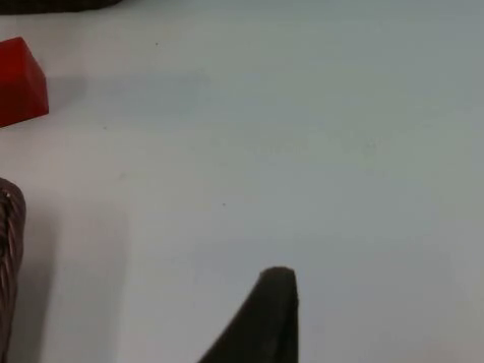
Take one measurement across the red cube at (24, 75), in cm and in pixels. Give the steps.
Physical size: about 6.7 cm
Endpoints: (24, 40), (24, 120)
Apparent size = 120 - 40 = 80 px
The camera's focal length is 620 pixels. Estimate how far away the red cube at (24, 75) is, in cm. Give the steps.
Depth = focal length * physical size / apparent size = 620 * 6.7 / 80 = 51.9 cm
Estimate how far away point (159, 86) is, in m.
0.549
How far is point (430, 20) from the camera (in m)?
0.587
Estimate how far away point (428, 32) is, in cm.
57.8
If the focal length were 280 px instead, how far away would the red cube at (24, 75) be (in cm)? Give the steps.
Depth = focal length * physical size / apparent size = 280 * 6.7 / 80 = 23.4 cm
